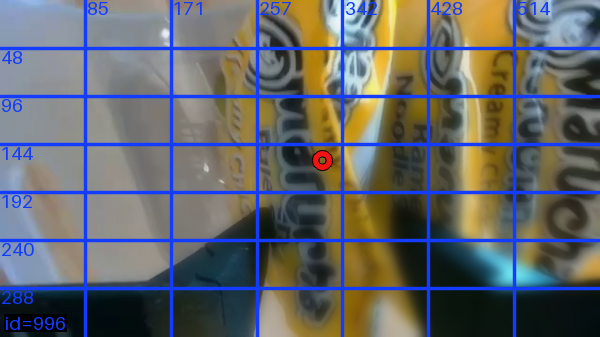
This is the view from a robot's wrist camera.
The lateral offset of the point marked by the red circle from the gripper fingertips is 6 mm to the left.
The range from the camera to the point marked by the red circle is 79 mm.
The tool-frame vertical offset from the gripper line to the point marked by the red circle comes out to 30 mm up.
